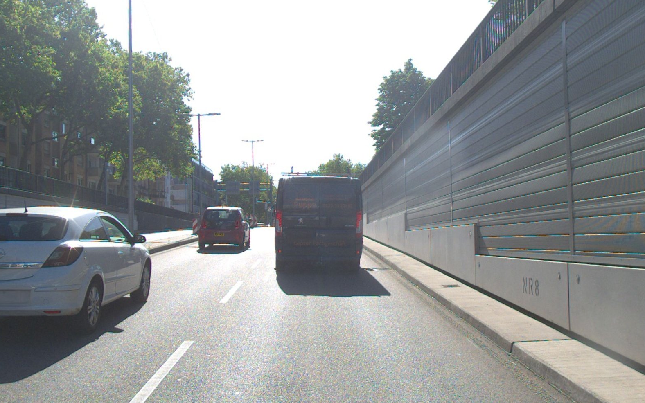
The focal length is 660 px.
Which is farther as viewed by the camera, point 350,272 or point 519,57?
point 350,272

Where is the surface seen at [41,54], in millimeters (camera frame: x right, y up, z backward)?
(-16452, 8236, -38765)

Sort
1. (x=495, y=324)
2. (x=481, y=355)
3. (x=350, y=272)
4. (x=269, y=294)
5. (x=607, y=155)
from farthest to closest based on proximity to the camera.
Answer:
1. (x=350, y=272)
2. (x=269, y=294)
3. (x=495, y=324)
4. (x=481, y=355)
5. (x=607, y=155)

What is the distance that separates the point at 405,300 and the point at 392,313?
127cm

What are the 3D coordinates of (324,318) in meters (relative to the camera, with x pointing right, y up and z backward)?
(0.03, -1.53, -9.10)

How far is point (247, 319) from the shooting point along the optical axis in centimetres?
904

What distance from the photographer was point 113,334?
25.8ft

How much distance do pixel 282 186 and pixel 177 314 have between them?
5.70 meters

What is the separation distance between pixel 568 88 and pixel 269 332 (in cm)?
438

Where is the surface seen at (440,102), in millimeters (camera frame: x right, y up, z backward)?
(2761, 2191, -15392)

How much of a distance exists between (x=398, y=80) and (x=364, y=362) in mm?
62188

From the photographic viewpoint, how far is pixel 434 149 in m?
15.1

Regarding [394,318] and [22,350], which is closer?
[22,350]

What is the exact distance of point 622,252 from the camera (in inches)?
240

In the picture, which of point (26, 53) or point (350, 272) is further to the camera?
point (26, 53)

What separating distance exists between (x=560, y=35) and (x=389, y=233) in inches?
609

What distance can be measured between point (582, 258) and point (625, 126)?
156 centimetres

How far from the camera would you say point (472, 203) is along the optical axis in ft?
38.0

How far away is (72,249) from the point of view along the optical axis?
710 cm

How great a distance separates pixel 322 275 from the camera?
48.8 feet

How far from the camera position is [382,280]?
46.3 feet

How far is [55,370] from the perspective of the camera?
615 centimetres

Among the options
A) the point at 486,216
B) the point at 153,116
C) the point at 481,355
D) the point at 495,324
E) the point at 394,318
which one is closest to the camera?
the point at 481,355
